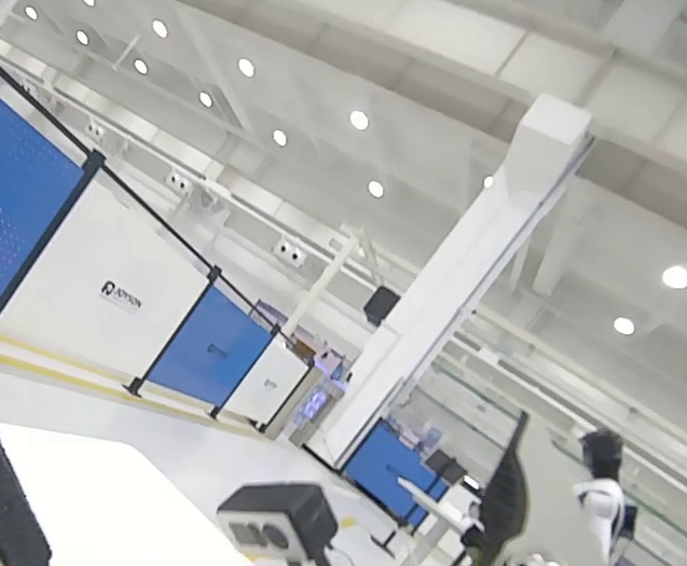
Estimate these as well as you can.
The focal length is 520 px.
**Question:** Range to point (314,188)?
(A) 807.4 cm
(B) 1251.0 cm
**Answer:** A

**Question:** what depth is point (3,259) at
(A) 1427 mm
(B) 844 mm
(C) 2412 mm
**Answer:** C

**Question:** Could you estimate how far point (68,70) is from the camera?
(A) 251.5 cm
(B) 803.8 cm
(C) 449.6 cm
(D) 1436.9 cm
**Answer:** B

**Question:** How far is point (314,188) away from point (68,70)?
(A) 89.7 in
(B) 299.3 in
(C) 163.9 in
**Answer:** C

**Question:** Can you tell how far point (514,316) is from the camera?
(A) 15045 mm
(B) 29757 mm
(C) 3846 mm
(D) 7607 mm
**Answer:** D

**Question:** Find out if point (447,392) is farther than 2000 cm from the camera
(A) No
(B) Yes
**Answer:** A

